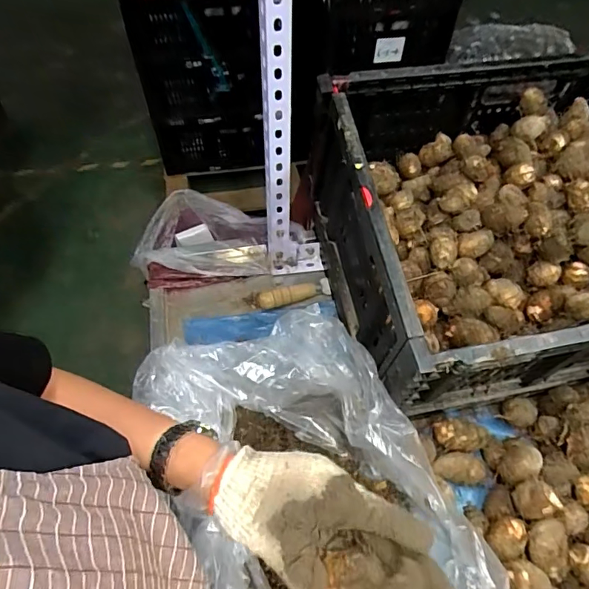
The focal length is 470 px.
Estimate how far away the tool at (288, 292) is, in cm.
71.9
